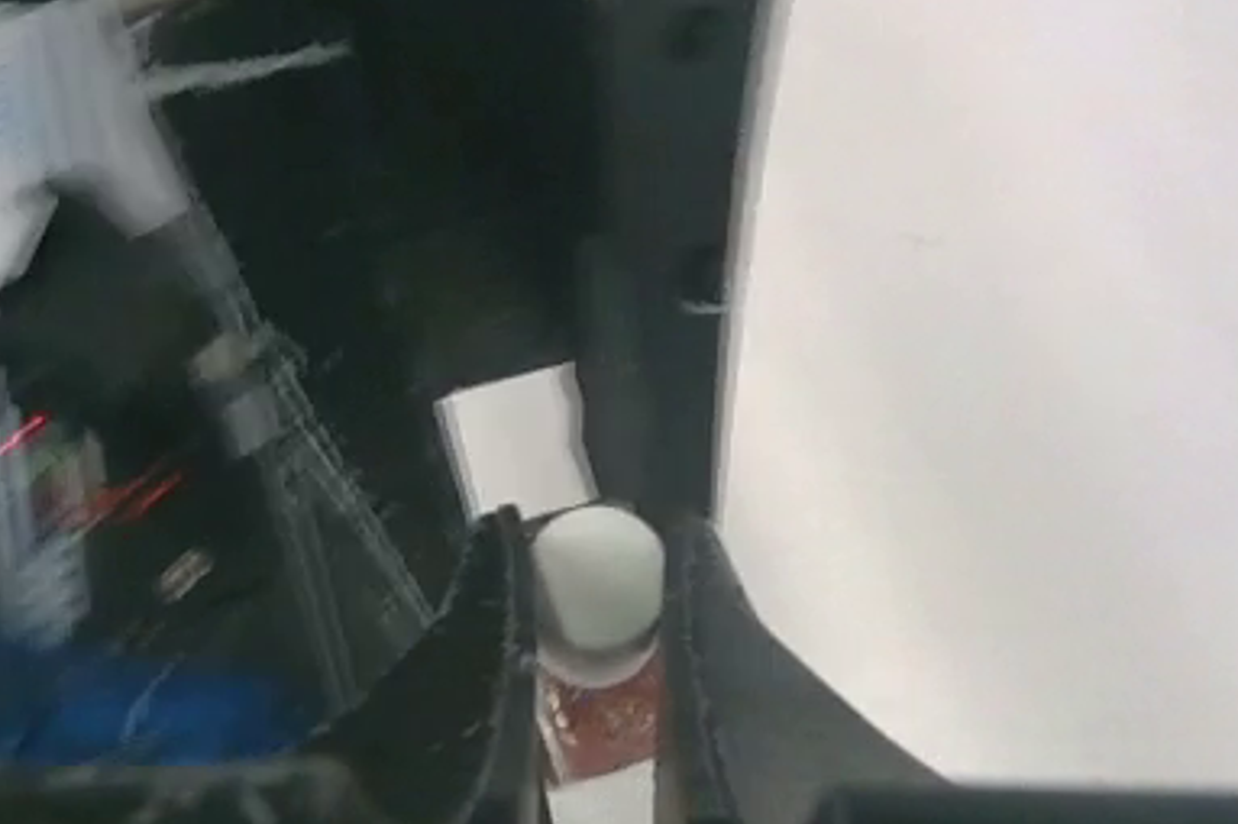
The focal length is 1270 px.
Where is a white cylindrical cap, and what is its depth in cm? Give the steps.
Pixel: (596, 554)
Edge pixels: (597, 505), (597, 686)
Size in pixels = 686 - 505 = 181 px
True size ≈ 2.0 cm
Depth = focal length * true size / size in pixels = 1270 * 2.0 / 181 = 14.0 cm
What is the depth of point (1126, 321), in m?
0.535
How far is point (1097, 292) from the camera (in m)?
0.543
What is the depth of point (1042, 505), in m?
0.508
